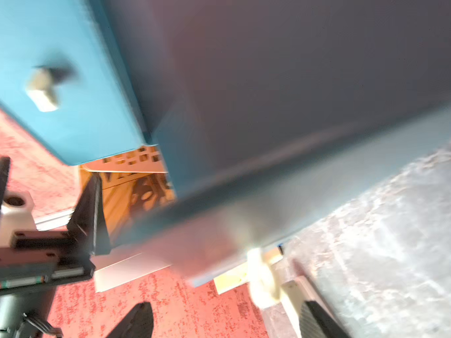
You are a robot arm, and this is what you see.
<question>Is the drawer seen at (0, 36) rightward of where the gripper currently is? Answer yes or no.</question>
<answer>No.</answer>
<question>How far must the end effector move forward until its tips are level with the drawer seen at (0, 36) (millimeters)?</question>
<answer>Still 70 millimeters.</answer>
